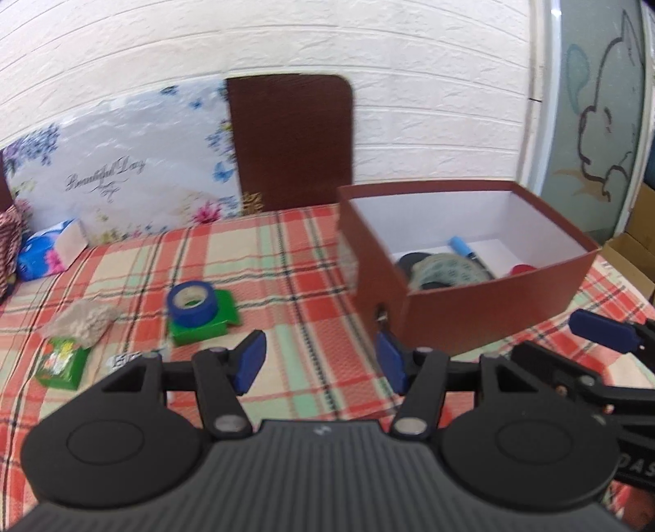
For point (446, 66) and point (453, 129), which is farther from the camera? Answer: point (453, 129)
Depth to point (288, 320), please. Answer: 31.9 centimeters
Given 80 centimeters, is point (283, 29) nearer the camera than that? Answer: yes
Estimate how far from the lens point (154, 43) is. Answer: 34.0 centimeters
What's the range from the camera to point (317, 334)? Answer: 30.3 centimeters
